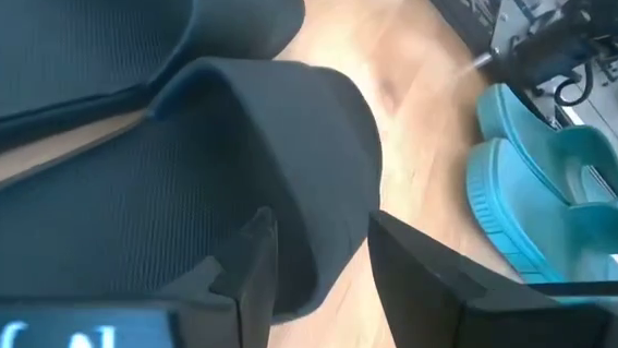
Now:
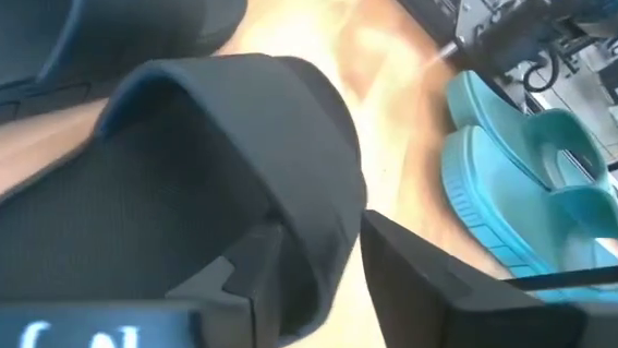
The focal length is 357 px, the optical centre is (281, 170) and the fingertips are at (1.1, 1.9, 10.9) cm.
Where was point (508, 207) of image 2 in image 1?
[527, 218]
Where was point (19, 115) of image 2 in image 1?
[121, 111]
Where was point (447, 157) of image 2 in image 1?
[472, 167]
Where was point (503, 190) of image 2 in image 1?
[523, 201]
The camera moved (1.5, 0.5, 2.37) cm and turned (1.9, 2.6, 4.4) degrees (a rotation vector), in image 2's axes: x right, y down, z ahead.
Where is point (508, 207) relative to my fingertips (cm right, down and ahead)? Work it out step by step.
Match in image 1: (527, 218)
Lens distortion: small
With the camera's turn undone = (527, 218) rotated by (-1.9, -2.6, -4.4) degrees = (508, 211)
Disparity in y = 211 − 207 = 4 px, too small to triangulate
Estimated depth ≈ 25.7 cm
Right of the camera ≈ 16.6 cm
Down from the camera ≈ 2.7 cm
From the fingertips = (right, down, depth) − fingertips = (16.6, 2.7, 25.7) − (1.1, 1.9, 10.9) = (15.5, 0.8, 14.8) cm
If I closed now, would that point be between the fingertips? no
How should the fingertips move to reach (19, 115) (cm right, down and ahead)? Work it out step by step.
Match in image 1: (121, 111)
Lens distortion: small
With the camera's turn undone = (121, 111) rotated by (-1.9, -2.6, -4.4) degrees = (98, 135)
Disparity in x = 98 − 19 = 79 px
Pixels from centre = 98 − 281 = -183 px
Depth = (focal length × move right − pixels from centre × move ahead) ÷ disparity = (357 × 1.5 − (-183) × 2.37) ÷ 79 = (535.5 − (-433.71)) ÷ 79 = 969.21 ÷ 79 = 12.3 cm
Right of the camera = (x − centre x) × depth ÷ focal length = (19 − 281) × 12.3 ÷ 357 = -9.0 cm
Down from the camera = (y − centre y) × depth ÷ focal length = (115 − 170) × 12.3 ÷ 357 = -1.9 cm
From the fingertips = (right, down, depth) − fingertips = (-9.0, -1.9, 12.3) − (1.1, 1.9, 10.9) = (-10.1, -3.8, 1.4) cm
If I closed now, would that point be between the fingertips? no
